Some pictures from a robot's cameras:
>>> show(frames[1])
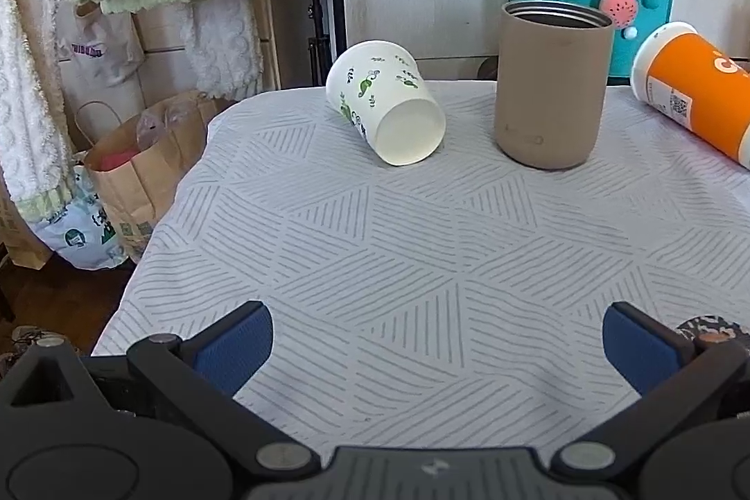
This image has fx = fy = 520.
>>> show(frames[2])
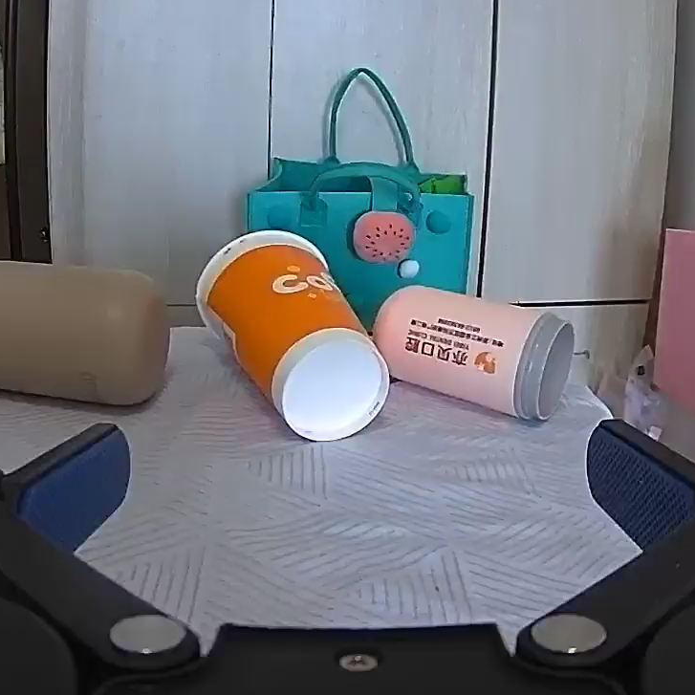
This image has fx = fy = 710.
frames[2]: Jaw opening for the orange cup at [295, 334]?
roughly 0.068 m
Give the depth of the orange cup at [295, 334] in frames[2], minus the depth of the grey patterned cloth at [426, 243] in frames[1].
0.074 m
